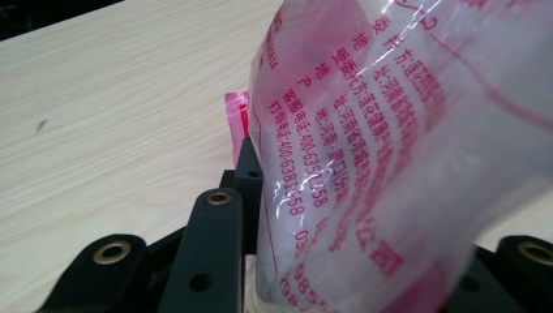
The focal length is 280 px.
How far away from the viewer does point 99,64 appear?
308 millimetres

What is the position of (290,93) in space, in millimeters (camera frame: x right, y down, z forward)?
(6, -26, 114)

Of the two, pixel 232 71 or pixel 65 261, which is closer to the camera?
pixel 65 261

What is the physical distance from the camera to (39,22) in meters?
1.447

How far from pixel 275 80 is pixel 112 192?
6.17 inches

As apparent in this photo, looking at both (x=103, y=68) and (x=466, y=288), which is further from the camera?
(x=103, y=68)

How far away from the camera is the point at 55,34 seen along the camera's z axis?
1.195 feet

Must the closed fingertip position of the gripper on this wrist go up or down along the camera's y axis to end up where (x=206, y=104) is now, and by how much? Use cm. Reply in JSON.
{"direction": "up", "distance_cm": 4.7}

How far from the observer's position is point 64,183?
21.5 centimetres

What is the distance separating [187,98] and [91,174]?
0.098 metres

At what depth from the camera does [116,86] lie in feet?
0.920

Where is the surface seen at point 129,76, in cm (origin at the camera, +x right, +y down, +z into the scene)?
(-15.0, -8.2, 28.8)

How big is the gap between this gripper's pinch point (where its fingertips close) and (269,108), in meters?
0.028

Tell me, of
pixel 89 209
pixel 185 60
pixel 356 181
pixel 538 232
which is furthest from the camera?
pixel 185 60

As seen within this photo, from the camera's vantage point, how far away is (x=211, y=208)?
73 mm

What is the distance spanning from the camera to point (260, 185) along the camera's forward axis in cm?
9.1

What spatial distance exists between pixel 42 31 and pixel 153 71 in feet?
0.712

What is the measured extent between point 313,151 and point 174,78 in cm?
22.8

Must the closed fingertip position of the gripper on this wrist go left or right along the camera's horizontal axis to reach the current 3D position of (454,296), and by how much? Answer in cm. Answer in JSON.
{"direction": "right", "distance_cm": 2.1}

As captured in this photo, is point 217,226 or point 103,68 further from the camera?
point 103,68

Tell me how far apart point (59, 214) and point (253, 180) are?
18.5 cm

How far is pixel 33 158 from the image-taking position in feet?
0.770

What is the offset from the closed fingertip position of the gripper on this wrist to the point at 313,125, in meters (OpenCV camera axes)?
(0.003, -0.012, -0.015)

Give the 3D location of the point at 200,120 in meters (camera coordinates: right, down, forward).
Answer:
(-0.064, -0.030, 0.237)

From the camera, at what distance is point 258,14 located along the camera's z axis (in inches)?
13.01

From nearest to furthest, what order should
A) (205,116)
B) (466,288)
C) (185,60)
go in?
(466,288), (205,116), (185,60)

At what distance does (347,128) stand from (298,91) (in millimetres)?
32
